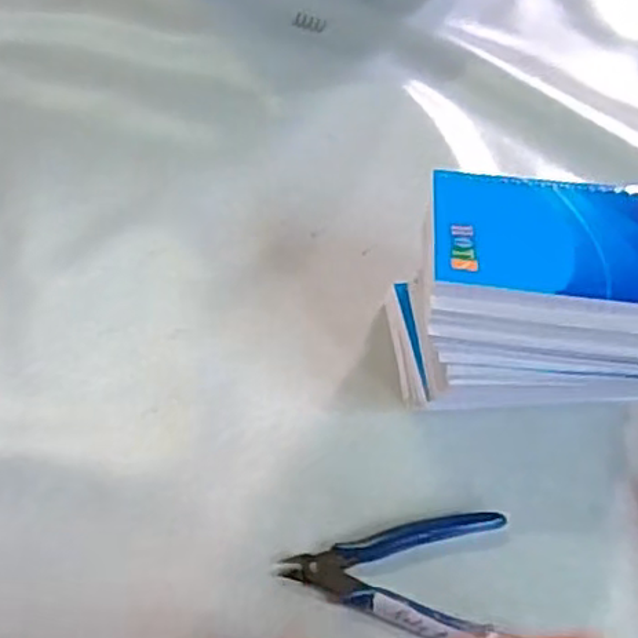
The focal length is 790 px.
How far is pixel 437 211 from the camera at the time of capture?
17.11 inches

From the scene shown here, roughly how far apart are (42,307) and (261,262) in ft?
0.494

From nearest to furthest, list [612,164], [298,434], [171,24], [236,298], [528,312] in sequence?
[528,312]
[298,434]
[236,298]
[612,164]
[171,24]

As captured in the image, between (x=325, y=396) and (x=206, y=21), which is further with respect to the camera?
(x=206, y=21)

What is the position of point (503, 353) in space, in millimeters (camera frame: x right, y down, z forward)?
(91, 17, 420)

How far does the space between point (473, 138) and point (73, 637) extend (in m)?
0.451

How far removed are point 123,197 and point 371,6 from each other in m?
0.334

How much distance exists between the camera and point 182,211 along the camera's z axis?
1.834 feet

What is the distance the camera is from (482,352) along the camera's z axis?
0.420 metres

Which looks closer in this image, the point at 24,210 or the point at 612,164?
the point at 24,210

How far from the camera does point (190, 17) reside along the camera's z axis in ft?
2.292

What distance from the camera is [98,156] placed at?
0.582 m

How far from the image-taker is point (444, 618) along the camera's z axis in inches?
15.94

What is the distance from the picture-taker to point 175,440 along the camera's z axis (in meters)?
0.458

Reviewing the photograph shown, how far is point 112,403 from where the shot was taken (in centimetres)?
47.0

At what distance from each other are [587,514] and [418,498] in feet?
0.293

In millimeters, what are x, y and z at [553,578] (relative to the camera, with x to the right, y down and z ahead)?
(117, 131, 436)

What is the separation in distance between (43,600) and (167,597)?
64 mm

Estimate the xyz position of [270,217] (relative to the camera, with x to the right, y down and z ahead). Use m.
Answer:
(-0.035, -0.073, 0.565)

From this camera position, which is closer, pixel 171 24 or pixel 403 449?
pixel 403 449

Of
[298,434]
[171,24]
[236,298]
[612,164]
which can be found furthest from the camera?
[171,24]

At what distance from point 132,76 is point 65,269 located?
0.207 metres

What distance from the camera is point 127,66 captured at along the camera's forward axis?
2.112ft
